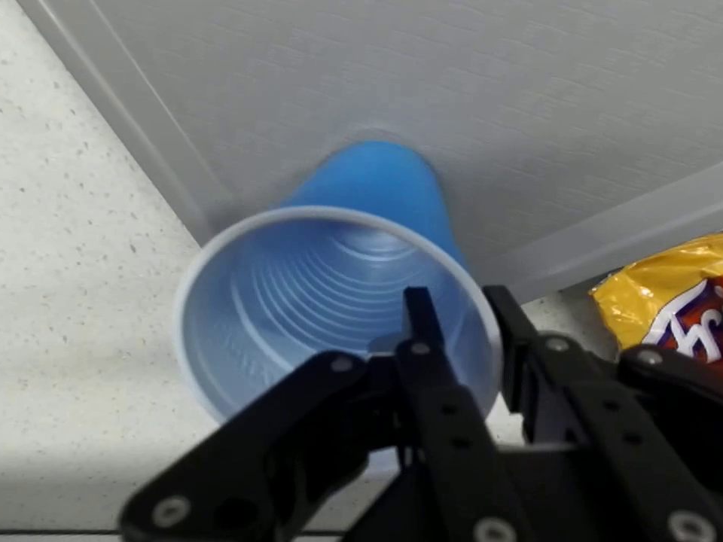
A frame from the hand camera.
Quick one: pixel (550, 217) nearer the lens than pixel (465, 491)? (yes/no) Answer: no
Which object has the greater depth, pixel (578, 187) or pixel (625, 459)? Answer: pixel (578, 187)
Of pixel (657, 332) and pixel (648, 440), is the latter farther from the camera? (yes/no) Answer: no
How far back from the lens is pixel (439, 140) (centimetres)? Leave out the unit. Answer: 23.9
